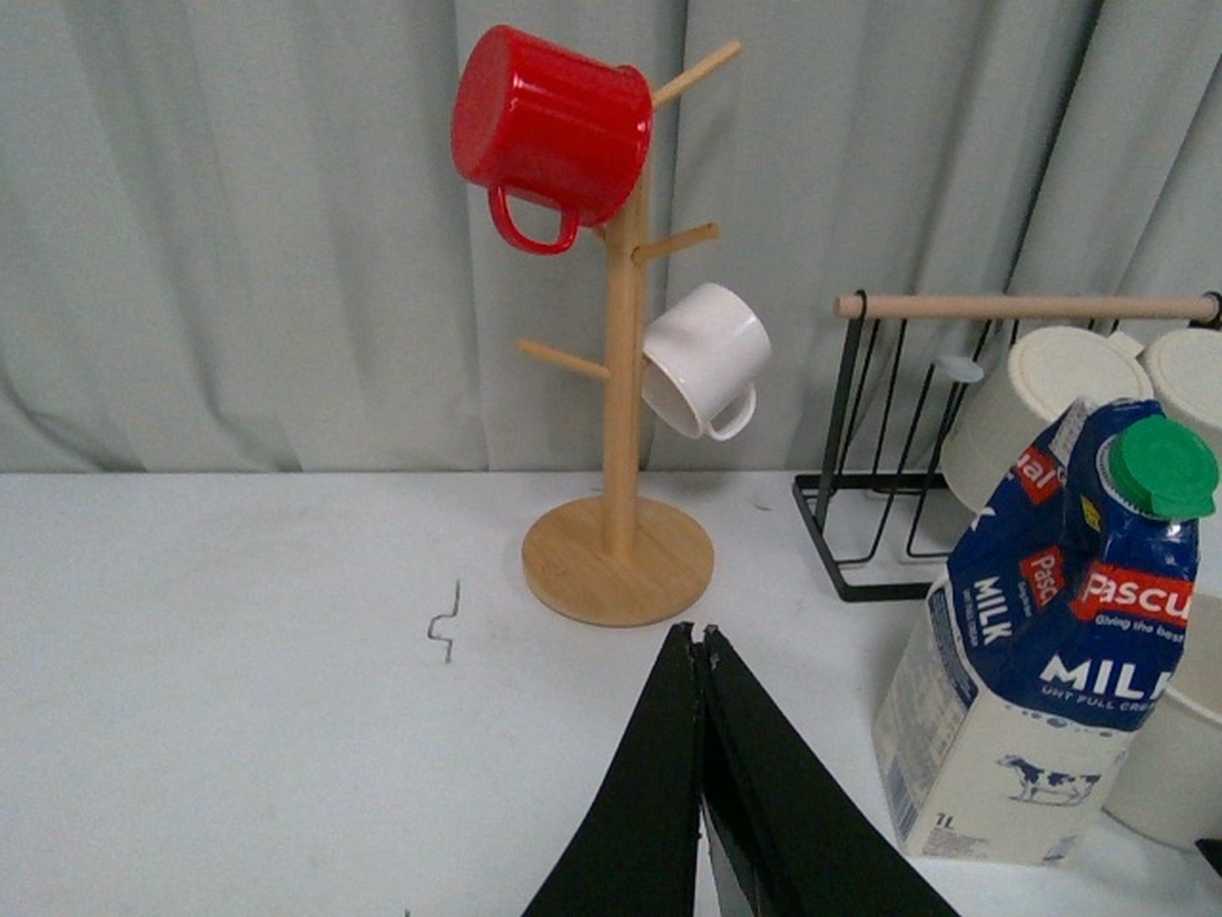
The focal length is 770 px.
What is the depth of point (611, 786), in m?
0.07
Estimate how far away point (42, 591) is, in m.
0.47
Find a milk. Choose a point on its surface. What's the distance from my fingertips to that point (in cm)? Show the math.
Where the fingertips would meet: pixel (678, 631), depth: about 10.2 cm
Milk: pixel (1041, 640), depth: about 25.3 cm
Forward = object depth - fingertip depth = 25.3 - 10.2 = 15.1 cm
Right of the fingertips: about 13.5 cm
Down from the fingertips: about 3.6 cm
Total distance = sqrt(forward^2 + right^2 + down^2) = sqrt(15.1^2 + 13.5^2 + 3.6^2) = 20.6 cm
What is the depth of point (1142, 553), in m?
0.23
